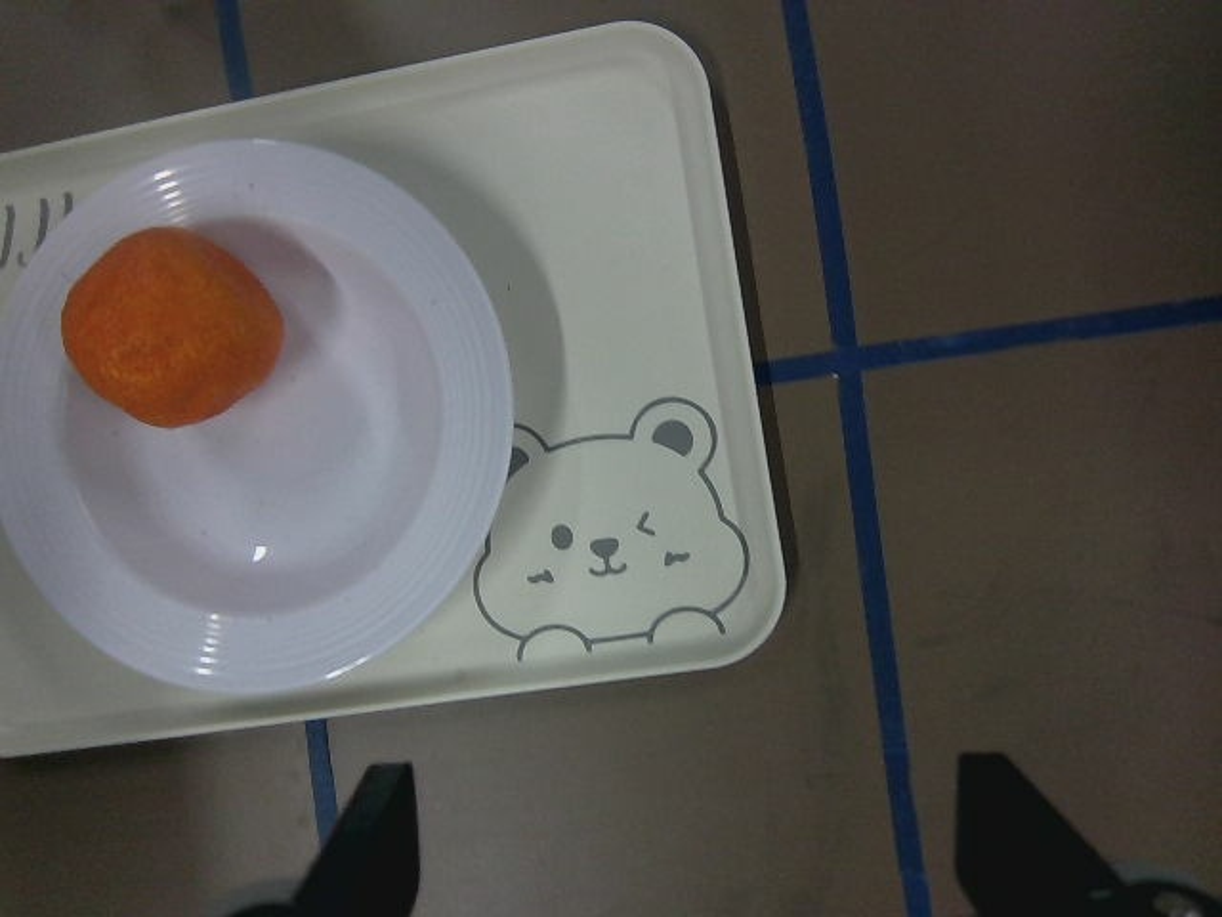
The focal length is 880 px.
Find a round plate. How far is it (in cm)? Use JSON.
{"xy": [252, 549], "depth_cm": 38.1}
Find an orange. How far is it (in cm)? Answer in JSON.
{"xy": [172, 329], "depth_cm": 31.3}
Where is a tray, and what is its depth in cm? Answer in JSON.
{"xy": [562, 151], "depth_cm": 36.8}
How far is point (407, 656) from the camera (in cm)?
37.5
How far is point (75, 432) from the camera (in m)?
0.387
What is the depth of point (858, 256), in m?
0.357
